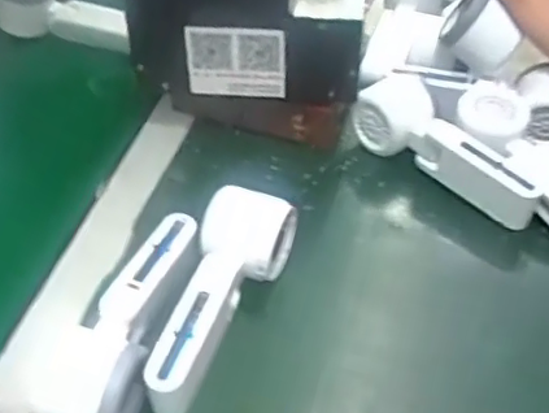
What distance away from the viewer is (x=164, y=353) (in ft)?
1.424

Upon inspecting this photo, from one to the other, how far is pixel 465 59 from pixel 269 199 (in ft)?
0.760

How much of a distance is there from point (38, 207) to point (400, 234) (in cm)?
98.4

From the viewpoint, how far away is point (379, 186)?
606mm

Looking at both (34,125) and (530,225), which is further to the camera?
(34,125)

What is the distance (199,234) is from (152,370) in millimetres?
111

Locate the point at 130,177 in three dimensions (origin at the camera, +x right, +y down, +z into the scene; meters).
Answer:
(-0.117, -0.024, 0.608)

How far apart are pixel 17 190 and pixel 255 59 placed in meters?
0.913

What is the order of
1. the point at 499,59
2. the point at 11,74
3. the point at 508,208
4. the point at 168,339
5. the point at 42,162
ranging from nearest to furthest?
the point at 168,339 < the point at 508,208 < the point at 499,59 < the point at 11,74 < the point at 42,162

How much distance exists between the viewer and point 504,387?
468mm

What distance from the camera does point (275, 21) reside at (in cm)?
55.2

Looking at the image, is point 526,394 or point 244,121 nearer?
point 526,394

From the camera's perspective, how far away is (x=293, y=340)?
484 millimetres

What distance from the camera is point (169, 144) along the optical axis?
0.633 metres

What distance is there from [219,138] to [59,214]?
0.853 m

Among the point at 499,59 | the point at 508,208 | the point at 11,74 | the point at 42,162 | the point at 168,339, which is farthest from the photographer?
the point at 42,162

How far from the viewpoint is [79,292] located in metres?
0.511

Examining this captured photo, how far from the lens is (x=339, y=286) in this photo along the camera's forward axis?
52.2 cm

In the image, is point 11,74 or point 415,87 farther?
point 11,74

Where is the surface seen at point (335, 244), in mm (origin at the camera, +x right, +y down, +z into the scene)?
(45, 28, 550)

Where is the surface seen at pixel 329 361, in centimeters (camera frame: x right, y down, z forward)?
(3.5, 9.9, 47.8)

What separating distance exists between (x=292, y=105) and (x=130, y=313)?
0.773 ft

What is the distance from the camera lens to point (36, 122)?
1269mm
